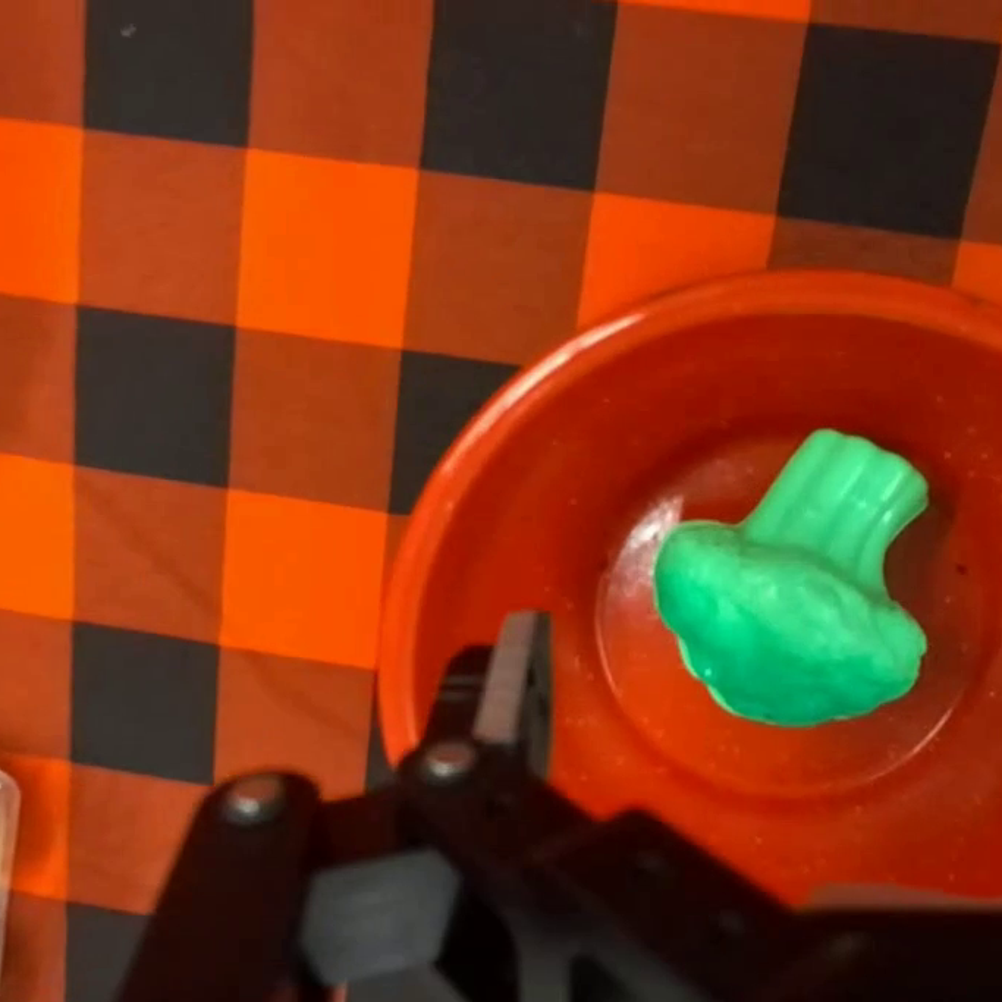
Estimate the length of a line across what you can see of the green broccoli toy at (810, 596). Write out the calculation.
Actual size ≈ 4.9 cm
Opposite edges: (696, 674), (894, 539)
Size in pixels = sqrt((894 - 696)^2 + (674 - 539)^2) = 240 px
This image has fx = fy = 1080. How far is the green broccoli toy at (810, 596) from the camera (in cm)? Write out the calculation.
Depth = focal length * actual size / size in pixels = 1080 * 4.9 / 240 = 22.1 cm
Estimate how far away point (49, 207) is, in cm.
25.5
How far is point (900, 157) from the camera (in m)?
0.23
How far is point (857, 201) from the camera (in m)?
0.23
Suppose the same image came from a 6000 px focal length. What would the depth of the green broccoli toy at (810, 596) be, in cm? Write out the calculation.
Depth = focal length * actual size / size in pixels = 6000 * 4.9 / 240 = 122.5 cm
